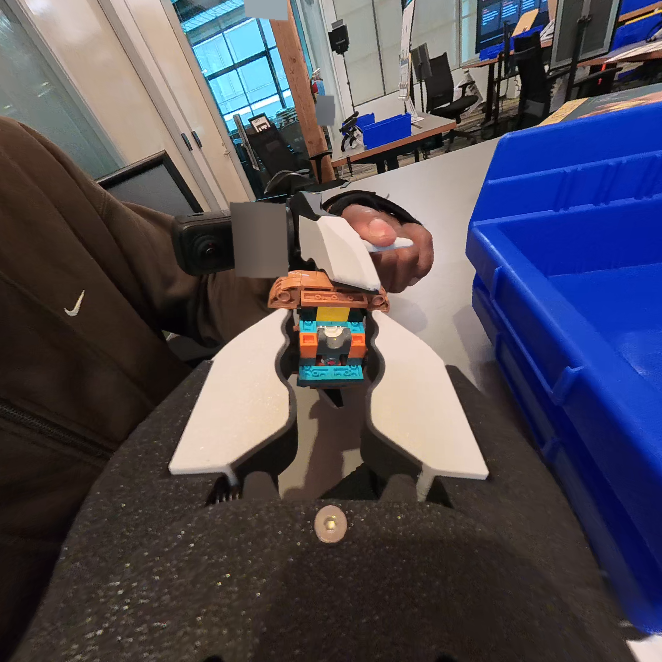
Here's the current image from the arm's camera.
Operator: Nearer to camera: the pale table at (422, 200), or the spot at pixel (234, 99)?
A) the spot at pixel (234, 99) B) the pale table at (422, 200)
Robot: B
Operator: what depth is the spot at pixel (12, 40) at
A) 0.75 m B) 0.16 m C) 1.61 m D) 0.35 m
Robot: C
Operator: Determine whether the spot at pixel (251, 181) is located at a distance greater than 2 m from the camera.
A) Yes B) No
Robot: A
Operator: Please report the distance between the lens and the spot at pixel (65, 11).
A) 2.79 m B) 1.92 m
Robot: B
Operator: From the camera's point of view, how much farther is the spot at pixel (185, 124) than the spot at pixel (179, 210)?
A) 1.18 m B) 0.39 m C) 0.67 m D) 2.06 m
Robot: D
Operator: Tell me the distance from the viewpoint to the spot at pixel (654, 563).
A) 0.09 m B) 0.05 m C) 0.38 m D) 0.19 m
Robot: A
